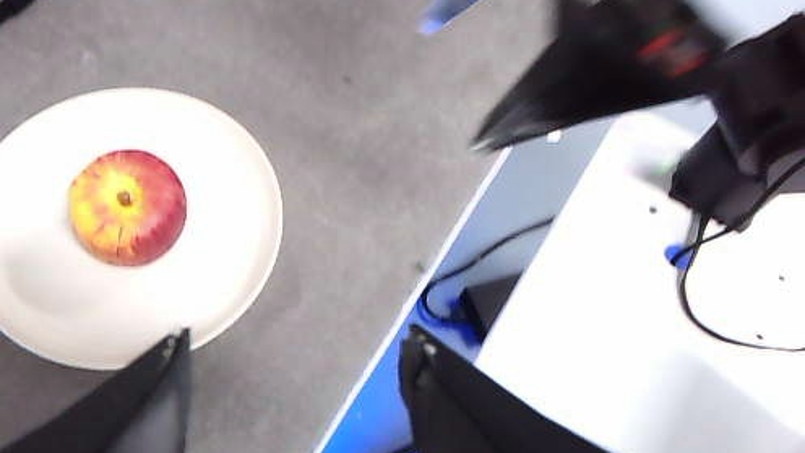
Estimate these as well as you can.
Relative to my fingers, the plate at pixel (78,310) is on my left.
The forward distance from the fingertips along the gripper's axis to the plate at pixel (78,310) is 29.2 cm.
In the photo, the apple at pixel (129,205) is found to the left of the gripper.
